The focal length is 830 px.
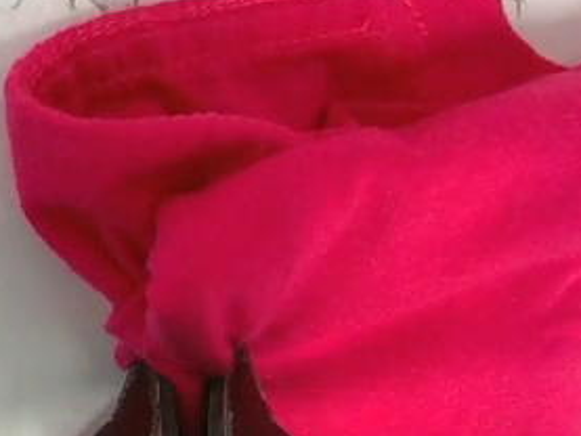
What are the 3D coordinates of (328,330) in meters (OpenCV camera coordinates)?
(0.006, 0.020, 0.147)

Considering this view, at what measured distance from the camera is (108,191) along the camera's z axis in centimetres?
12.5

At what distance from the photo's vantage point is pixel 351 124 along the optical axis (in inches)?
6.01

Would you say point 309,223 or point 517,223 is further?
point 517,223

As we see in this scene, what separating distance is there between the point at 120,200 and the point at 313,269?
1.32 inches

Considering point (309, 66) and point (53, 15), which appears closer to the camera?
point (53, 15)

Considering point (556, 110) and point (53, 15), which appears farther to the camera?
point (556, 110)

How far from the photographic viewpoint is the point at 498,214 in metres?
0.158

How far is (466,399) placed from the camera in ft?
0.586

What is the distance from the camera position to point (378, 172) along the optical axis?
139 millimetres

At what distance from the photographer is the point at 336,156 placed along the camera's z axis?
0.135 metres

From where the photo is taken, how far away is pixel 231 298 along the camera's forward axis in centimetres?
12.5

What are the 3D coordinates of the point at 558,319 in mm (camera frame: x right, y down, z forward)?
(58, 22, 185)

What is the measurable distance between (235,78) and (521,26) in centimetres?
7.2

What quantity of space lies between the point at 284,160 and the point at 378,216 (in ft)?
0.068

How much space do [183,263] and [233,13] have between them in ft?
0.140

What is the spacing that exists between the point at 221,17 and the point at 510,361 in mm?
98

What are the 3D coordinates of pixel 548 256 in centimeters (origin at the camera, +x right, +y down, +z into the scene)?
(5.1, 0.8, 17.0)

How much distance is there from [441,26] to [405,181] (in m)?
0.035

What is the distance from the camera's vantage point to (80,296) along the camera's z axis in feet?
0.455

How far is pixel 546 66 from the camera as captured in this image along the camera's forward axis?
0.576ft
